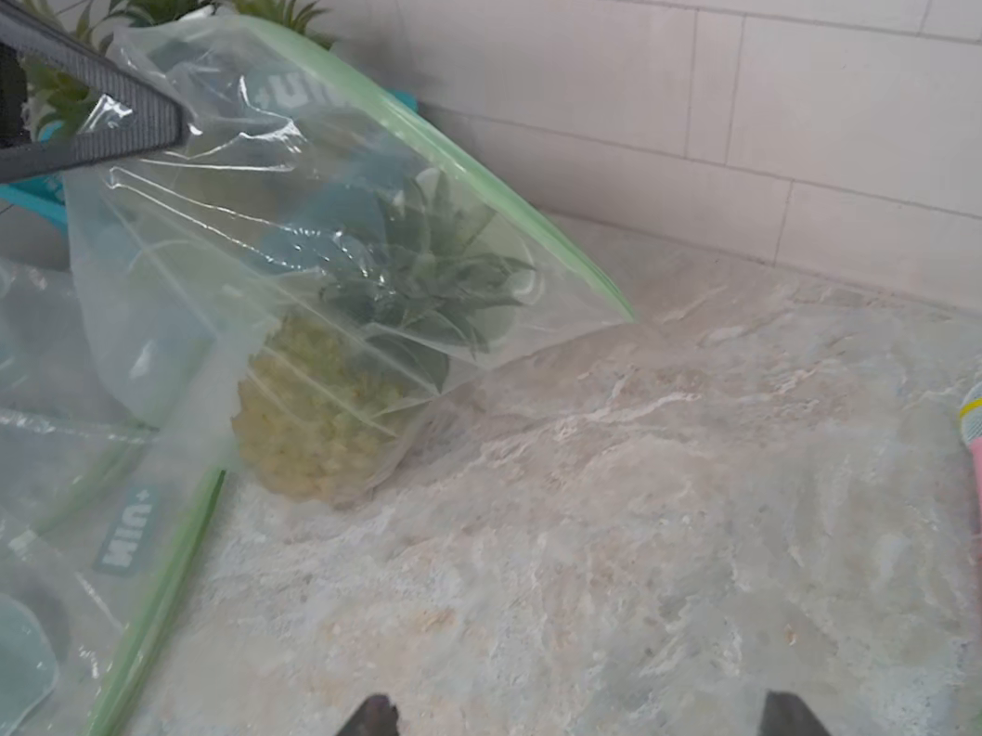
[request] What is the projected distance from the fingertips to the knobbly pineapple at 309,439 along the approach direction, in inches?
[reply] 10.9 inches
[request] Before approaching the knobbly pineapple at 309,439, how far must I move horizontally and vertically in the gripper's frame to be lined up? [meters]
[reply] left: 0.175 meters; down: 0.132 meters
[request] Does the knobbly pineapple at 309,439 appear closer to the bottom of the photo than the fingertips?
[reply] no
